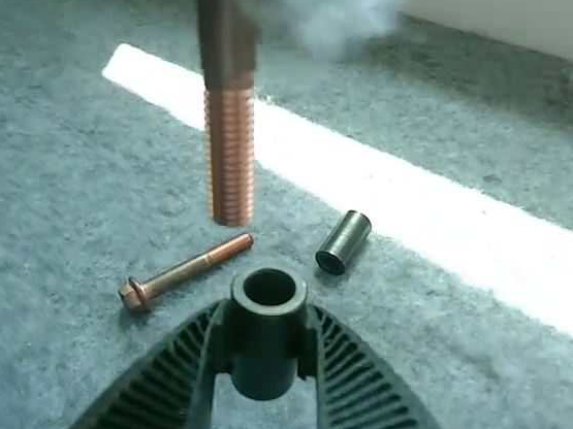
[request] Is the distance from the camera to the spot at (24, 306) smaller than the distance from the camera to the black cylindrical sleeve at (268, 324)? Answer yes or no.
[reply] no
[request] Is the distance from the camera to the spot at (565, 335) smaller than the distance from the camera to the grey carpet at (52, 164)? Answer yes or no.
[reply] yes
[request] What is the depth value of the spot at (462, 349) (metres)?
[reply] 0.217 m
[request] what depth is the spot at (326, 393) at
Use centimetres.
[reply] 9.1 cm
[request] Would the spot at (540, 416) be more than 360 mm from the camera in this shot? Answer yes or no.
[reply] no
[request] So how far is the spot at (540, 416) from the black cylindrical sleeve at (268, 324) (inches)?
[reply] 6.0 in
